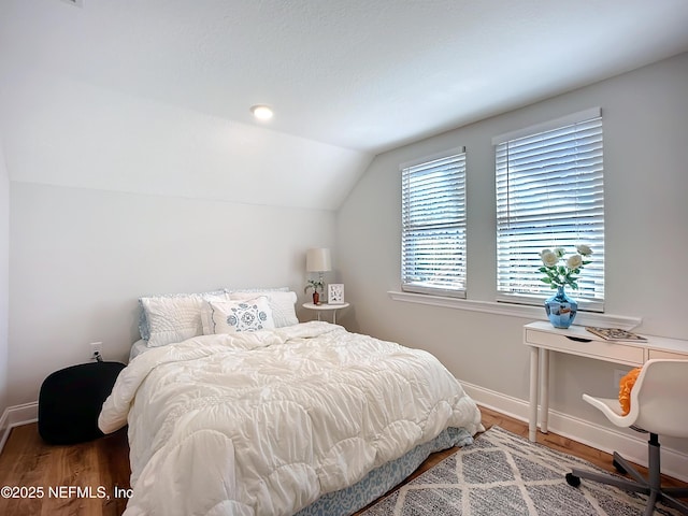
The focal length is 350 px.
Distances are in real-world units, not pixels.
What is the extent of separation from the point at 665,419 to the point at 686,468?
30.3 inches

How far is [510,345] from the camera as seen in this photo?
2.75m

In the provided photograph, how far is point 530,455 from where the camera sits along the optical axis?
220 centimetres

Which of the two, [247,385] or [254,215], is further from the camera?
[254,215]

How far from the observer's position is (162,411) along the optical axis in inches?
63.1

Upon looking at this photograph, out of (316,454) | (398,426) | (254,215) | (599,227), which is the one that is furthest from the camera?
(254,215)

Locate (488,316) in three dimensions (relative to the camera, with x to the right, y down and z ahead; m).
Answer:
(1.19, 0.48, 2.88)

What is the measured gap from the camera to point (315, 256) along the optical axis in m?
3.97

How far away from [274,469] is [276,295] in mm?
2157

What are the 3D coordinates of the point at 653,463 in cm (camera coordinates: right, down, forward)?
(152, 101, 172)

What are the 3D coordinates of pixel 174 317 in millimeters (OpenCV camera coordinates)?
(-1385, 488, 2859)

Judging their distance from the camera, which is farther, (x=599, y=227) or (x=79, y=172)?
(x=79, y=172)

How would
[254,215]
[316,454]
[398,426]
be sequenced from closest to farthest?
[316,454]
[398,426]
[254,215]

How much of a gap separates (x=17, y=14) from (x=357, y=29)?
1.56 m

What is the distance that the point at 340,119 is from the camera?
288 centimetres

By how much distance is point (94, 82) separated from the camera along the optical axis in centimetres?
222

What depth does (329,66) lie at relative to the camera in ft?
6.77

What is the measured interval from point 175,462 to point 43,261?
7.61 feet

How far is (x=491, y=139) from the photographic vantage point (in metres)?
2.85

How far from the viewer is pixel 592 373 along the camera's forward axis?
232 centimetres

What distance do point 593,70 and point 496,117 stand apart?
0.74 meters

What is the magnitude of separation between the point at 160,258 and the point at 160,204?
0.50 meters
